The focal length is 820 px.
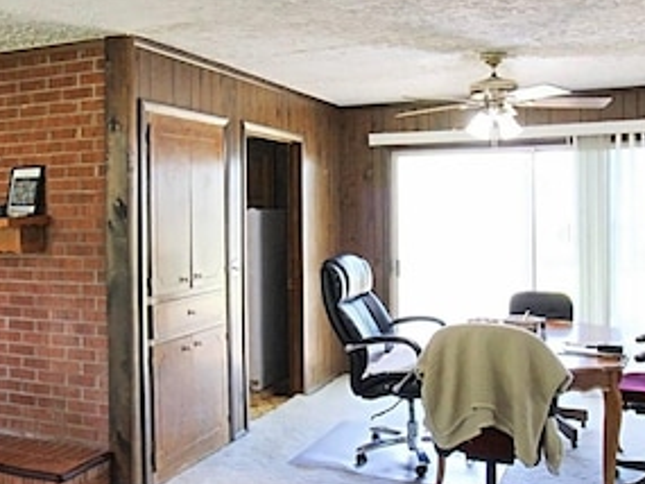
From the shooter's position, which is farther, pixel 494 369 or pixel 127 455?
pixel 127 455

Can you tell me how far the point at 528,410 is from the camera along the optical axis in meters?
3.04

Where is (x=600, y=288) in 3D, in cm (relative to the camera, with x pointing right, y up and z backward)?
(203, -35, -609)

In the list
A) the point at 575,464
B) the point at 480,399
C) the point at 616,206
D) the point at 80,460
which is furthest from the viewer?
the point at 616,206

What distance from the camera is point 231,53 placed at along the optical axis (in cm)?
455

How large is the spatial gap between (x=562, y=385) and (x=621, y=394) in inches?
36.1

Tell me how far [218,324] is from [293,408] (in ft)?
4.24

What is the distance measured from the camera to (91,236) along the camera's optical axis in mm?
4031

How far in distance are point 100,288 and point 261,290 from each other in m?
2.34

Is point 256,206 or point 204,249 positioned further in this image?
point 256,206

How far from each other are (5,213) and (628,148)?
169 inches

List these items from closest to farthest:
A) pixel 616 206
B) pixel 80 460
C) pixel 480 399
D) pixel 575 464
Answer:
1. pixel 480 399
2. pixel 80 460
3. pixel 575 464
4. pixel 616 206

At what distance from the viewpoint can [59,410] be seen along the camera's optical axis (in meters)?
4.08

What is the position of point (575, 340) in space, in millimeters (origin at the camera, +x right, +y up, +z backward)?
(1253, -495, -4098)

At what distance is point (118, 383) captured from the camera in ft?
13.0

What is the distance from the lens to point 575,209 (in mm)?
6172

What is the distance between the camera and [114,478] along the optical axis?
12.9 feet

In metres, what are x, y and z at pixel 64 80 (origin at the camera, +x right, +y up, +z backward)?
(-1.29, 0.80, -4.11)

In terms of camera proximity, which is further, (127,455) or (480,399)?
(127,455)

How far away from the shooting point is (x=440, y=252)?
266 inches

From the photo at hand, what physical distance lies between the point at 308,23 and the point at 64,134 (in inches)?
52.3

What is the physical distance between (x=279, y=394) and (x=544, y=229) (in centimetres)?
242

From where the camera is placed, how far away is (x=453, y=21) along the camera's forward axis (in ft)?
12.8
